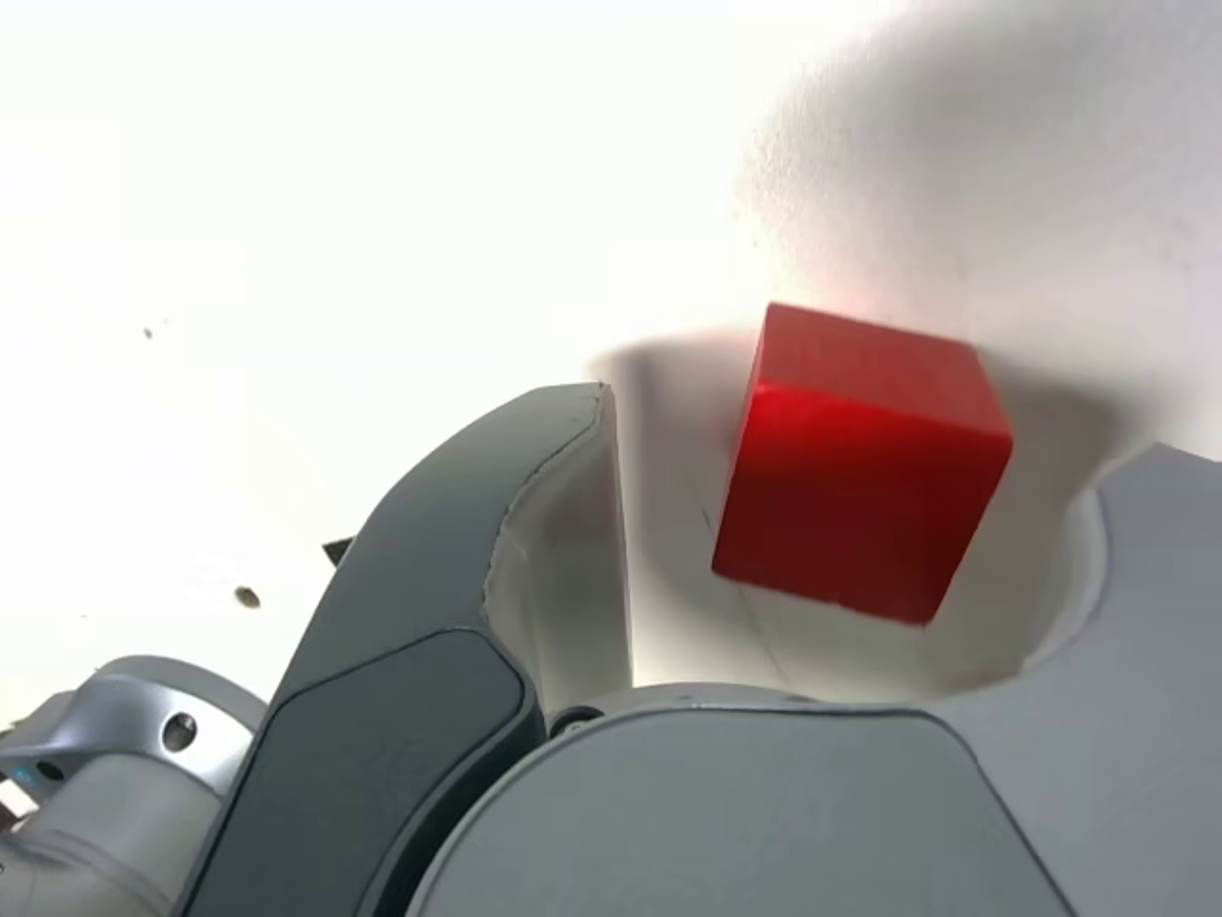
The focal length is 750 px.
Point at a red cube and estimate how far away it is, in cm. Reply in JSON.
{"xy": [875, 440], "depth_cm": 11.1}
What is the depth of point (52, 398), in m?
0.214
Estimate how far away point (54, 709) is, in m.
0.279
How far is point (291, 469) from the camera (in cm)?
20.5
